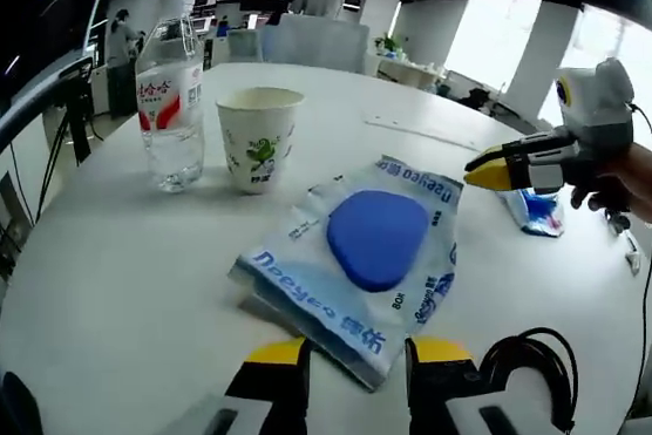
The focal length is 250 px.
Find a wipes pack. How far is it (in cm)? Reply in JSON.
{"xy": [361, 327], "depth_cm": 13.8}
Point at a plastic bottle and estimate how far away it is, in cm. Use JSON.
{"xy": [170, 61], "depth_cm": 11.0}
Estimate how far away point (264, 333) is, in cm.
12.8
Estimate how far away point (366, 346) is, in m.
0.127
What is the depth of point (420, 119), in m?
0.503
